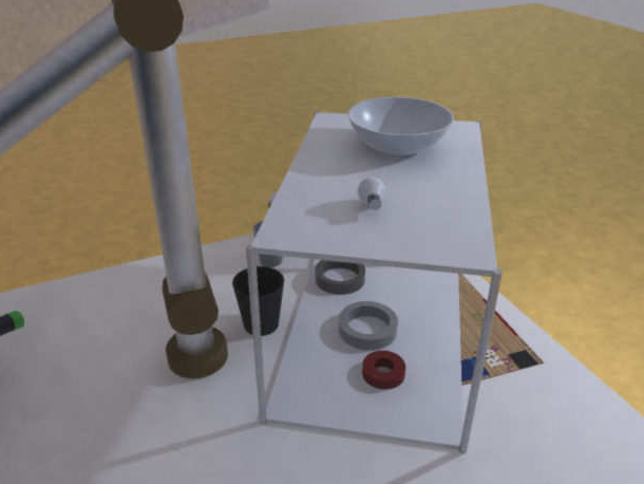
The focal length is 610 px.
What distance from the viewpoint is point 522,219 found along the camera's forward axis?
8.896 feet

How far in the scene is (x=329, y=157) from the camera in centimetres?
95.5

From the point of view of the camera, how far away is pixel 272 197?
1274mm

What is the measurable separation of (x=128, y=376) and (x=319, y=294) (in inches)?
14.80

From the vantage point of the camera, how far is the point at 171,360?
975mm

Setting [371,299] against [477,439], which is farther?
[371,299]

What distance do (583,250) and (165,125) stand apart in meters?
2.16

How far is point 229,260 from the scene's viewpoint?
1.27 m

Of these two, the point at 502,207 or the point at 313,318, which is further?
the point at 502,207

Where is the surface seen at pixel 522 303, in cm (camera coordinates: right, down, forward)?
(72.7, 22.4, 220.5)

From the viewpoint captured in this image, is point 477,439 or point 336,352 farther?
point 336,352

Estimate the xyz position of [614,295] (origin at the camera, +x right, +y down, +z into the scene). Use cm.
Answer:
(108.3, 19.7, 224.9)

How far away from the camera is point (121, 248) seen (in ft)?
8.21

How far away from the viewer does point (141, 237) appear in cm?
258.0

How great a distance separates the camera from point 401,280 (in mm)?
1197

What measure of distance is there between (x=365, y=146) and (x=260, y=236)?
0.31 m

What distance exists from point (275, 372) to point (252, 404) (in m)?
0.07
